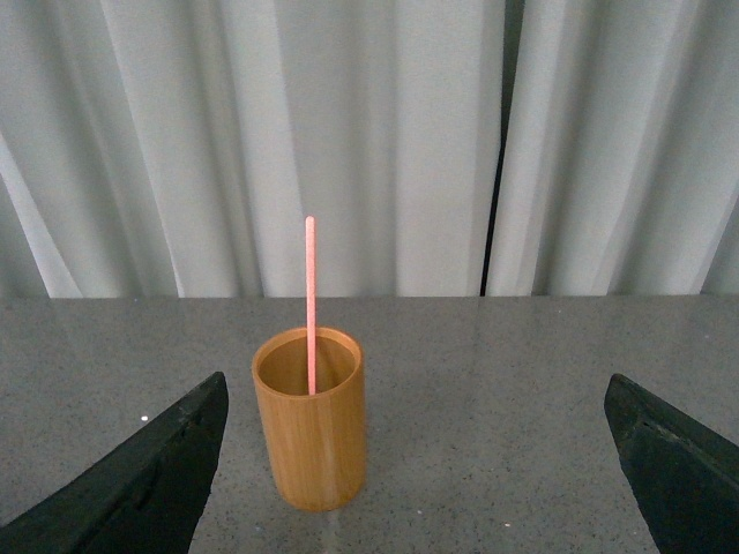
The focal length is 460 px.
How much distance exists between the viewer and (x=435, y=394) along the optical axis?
48.5 cm

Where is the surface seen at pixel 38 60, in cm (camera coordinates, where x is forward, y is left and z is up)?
(51.2, 37.3, 25.0)

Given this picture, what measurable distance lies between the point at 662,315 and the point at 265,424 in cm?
53.9

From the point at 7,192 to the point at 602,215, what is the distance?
78.0cm

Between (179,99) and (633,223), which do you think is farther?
(633,223)

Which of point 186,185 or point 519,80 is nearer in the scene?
point 519,80

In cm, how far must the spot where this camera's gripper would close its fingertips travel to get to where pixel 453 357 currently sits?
45.1

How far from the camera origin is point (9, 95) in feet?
1.68

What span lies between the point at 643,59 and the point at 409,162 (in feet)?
0.90

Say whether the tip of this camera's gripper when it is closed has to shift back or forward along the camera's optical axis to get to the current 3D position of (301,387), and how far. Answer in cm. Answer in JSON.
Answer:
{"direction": "forward", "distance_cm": 28.2}

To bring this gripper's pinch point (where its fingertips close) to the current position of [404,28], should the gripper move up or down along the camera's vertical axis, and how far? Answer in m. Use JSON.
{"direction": "up", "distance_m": 0.293}

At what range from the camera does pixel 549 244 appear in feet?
2.14

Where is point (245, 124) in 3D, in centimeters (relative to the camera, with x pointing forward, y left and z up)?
(54.4, 14.9, 18.9)

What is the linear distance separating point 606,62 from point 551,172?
13.3 centimetres

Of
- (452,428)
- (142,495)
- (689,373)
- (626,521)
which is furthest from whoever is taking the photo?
(689,373)

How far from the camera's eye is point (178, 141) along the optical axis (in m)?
0.54

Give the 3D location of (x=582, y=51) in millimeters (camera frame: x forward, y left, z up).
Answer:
(519, -242, 264)

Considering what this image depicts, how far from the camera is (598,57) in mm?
521

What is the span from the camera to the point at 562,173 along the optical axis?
600 mm

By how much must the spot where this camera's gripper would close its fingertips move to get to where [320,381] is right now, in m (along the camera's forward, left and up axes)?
(0.282, 0.049, -0.060)

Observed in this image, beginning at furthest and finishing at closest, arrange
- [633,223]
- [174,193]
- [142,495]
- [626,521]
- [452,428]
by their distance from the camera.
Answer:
[633,223] → [174,193] → [452,428] → [626,521] → [142,495]

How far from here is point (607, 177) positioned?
56.9cm

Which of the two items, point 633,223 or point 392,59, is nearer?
point 392,59

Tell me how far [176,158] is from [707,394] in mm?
651

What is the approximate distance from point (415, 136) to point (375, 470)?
0.37 meters

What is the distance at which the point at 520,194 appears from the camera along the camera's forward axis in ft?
1.89

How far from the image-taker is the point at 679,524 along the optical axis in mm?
79
